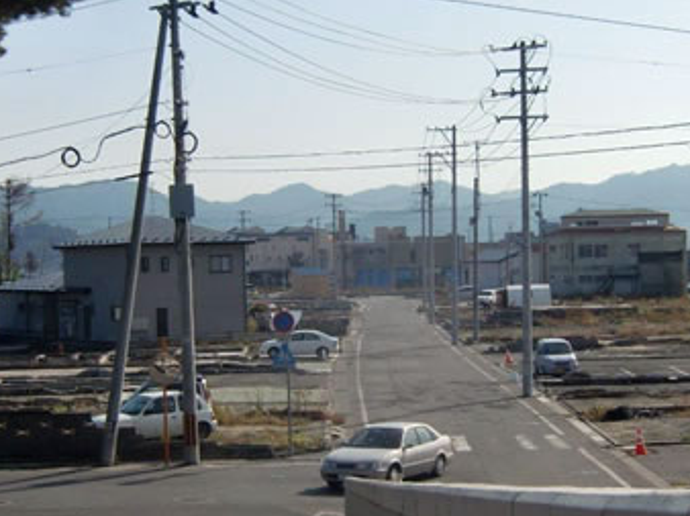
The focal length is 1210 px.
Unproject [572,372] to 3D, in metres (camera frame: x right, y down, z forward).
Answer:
(9.02, 4.53, 47.60)

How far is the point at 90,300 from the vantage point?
229ft

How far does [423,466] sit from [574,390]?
18.9m

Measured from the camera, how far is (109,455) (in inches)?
1186

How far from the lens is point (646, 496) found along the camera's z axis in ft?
12.6

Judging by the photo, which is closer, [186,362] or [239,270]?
[186,362]

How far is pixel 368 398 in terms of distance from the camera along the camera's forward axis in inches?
1707

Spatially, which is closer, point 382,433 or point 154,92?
point 382,433

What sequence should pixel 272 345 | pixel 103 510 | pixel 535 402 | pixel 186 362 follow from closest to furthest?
pixel 103 510 → pixel 186 362 → pixel 535 402 → pixel 272 345

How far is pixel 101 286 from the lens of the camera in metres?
69.1

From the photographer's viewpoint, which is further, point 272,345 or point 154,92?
point 272,345

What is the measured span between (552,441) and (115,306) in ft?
138

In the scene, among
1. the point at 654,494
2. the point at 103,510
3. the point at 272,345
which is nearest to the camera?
the point at 654,494

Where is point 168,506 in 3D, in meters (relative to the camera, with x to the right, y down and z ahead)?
(-3.48, 4.91, 23.74)

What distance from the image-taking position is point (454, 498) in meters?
7.34

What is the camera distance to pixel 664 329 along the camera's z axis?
70.1m

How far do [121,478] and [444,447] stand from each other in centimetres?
789

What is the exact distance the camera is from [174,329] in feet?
222

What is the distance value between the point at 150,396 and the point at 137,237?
19.0ft

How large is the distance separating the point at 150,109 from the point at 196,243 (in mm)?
36443

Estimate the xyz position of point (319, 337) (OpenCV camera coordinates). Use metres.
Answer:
(-1.30, 4.07, 61.56)

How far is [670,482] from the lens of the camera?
24450 millimetres

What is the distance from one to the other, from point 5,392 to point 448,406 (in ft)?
54.4
